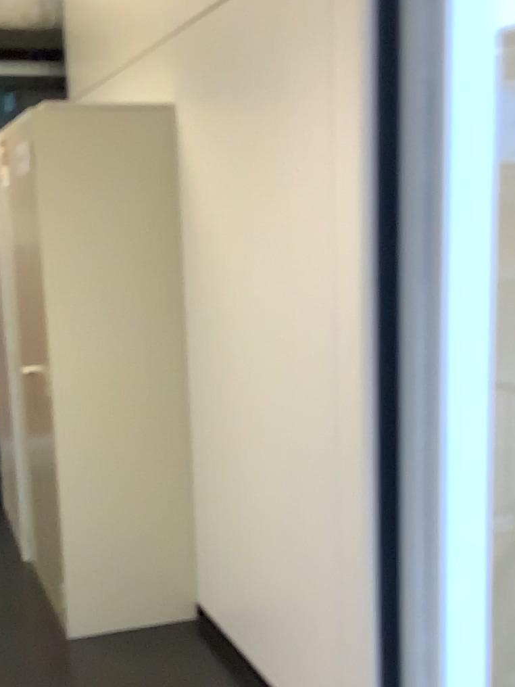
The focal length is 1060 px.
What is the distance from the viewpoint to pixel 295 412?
2.96 m

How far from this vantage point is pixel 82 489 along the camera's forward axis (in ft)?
12.5

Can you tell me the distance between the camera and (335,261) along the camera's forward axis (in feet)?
8.79

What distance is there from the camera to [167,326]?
3.91 metres

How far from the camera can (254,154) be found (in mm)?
3093

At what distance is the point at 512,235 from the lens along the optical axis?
188cm

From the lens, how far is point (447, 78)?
2.31ft

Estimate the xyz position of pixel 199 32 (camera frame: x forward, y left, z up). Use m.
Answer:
(3.56, 0.19, 1.02)

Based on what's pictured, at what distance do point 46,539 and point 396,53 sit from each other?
3.85 metres

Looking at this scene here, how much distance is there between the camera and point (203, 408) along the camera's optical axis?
3.84 m

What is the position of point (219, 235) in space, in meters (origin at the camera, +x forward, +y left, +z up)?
(3.51, 0.13, 0.35)

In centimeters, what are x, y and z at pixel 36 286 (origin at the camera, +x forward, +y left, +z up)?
(400, 83, 21)

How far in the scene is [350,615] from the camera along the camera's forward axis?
2713 millimetres
